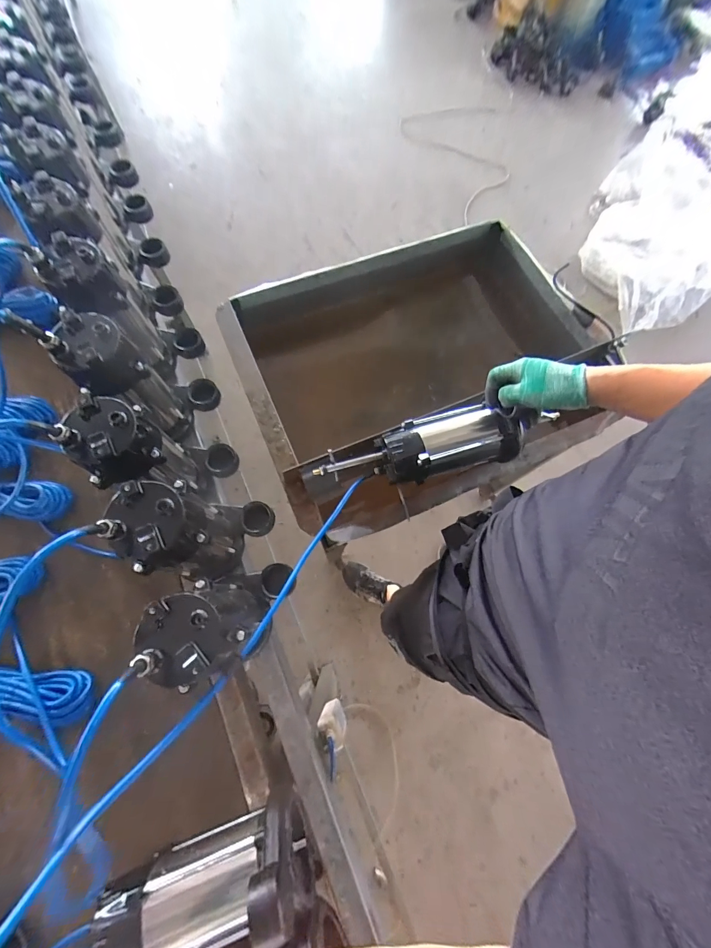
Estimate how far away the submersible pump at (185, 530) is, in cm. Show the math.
Endpoints: (109, 500), (270, 531)
Real size ≈ 22.6 cm
Size in the image = √((270 - 109)² + (531 - 500)²) = 164 px
Focal length ≈ 350 px
Distance = focal length · real size / size in the image = 350 · 22.6 / 164 = 48.2 cm
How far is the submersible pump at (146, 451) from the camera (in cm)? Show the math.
Endpoints: (77, 400), (236, 473)
Real size ≈ 25.6 cm
Size in the image = √((236 - 77)² + (473 - 400)²) = 175 px
Distance = focal length · real size / size in the image = 350 · 25.6 / 175 = 51.2 cm
